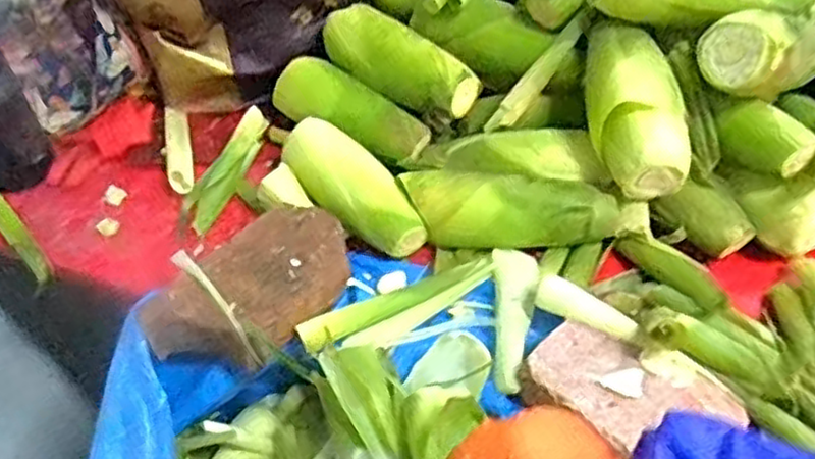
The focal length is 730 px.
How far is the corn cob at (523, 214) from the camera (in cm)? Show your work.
Opposite edges: (409, 202), (621, 212)
Real size ≈ 21.0 cm
Apparent size = √((621 - 409)² + (212 - 202)²) = 212 px
Depth = focal length · real size / apparent size = 730 · 21.0 / 212 = 72.3 cm
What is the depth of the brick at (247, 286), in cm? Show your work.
Opposite edges: (159, 359), (330, 214)
Real size ≈ 21.5 cm
Apparent size = √((330 - 159)² + (359 - 214)²) = 224 px
Depth = focal length · real size / apparent size = 730 · 21.5 / 224 = 70.1 cm
